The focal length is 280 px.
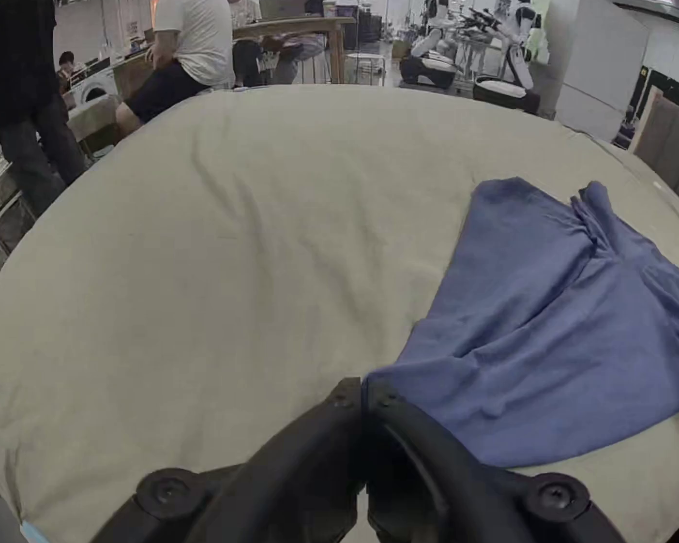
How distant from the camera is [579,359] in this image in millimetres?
167

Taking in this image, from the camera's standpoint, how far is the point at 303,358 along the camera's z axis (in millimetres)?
198

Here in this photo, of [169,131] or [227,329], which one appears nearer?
[227,329]

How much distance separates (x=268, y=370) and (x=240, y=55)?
259.0cm

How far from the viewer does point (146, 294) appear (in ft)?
0.780

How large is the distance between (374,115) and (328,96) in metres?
0.218

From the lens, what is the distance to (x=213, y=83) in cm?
107.0

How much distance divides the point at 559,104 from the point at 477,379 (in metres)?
3.433

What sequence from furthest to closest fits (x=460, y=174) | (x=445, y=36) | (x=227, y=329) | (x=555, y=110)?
(x=445, y=36) → (x=555, y=110) → (x=460, y=174) → (x=227, y=329)

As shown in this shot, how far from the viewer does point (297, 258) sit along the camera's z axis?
0.265 metres

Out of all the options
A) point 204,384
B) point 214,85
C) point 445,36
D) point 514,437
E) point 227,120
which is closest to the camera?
point 514,437

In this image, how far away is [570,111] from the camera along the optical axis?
6.366 ft

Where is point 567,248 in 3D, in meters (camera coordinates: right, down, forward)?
(0.277, -0.026, 0.259)

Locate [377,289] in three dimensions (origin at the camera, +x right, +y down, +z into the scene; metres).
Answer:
(0.033, 0.016, 0.239)

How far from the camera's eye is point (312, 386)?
184mm

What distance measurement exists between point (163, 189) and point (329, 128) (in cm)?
32.4

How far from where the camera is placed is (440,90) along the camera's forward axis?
8.988ft

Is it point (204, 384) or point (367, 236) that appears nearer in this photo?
point (204, 384)

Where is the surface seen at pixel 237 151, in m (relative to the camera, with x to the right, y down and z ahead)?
(-0.183, -0.209, 0.439)

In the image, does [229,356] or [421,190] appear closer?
[229,356]

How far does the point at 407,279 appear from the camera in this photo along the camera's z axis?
246mm

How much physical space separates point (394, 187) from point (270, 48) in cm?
251.6

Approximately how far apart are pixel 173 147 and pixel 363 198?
0.453 metres
